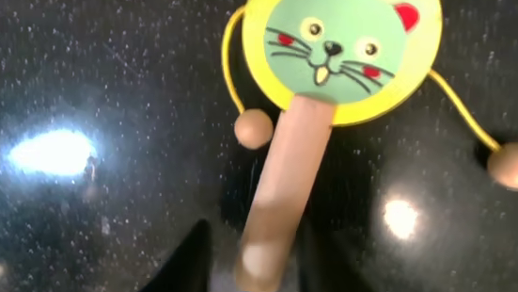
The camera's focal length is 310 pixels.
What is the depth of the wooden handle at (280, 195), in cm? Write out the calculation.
Actual size ≈ 1.3 cm
Endpoints: (258, 187), (306, 204)
Size in pixels = √((306 − 258)² + (204 − 187)²) = 51 px
Distance from the camera = focal length × actual size ÷ size in pixels = 310 × 1.3 ÷ 51 = 7.9 cm
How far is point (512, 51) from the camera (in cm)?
7.8
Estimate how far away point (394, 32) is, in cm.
6.6
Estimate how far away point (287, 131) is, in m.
0.08
